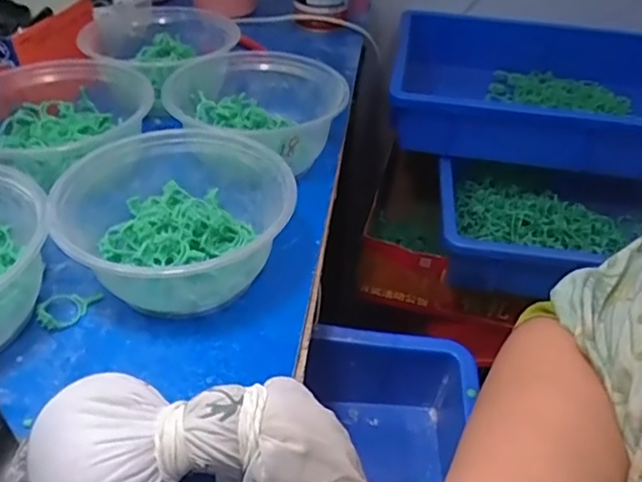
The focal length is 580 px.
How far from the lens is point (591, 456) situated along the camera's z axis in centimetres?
24.4

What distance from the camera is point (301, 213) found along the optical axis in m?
0.41

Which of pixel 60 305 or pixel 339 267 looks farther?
pixel 339 267

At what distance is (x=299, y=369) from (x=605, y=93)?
25.95 inches

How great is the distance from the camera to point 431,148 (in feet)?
2.24

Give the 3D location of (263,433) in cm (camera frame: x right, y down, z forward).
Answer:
(-2.4, 8.1, 24.2)

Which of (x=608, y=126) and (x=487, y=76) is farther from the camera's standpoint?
(x=487, y=76)

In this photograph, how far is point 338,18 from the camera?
0.67 m

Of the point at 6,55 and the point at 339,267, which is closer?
the point at 6,55

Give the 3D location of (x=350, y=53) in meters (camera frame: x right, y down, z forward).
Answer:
(0.033, -0.211, 0.651)

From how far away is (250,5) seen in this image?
68.6cm

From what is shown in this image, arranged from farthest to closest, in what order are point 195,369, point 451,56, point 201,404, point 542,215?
point 451,56, point 542,215, point 195,369, point 201,404

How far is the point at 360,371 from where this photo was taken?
0.43m

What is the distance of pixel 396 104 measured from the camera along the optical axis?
64.0cm

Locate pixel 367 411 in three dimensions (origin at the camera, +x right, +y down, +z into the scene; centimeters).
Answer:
(3.7, 13.3, 45.0)

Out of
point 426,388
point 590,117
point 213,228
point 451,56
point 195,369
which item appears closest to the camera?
point 195,369

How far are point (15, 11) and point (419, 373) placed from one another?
0.50 m

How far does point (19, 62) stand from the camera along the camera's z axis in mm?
453

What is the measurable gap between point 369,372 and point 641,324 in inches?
8.64

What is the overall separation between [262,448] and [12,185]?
21.6cm

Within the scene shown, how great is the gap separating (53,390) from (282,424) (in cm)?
13.4

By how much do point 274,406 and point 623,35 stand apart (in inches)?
33.48

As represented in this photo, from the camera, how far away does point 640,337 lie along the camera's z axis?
0.24 meters
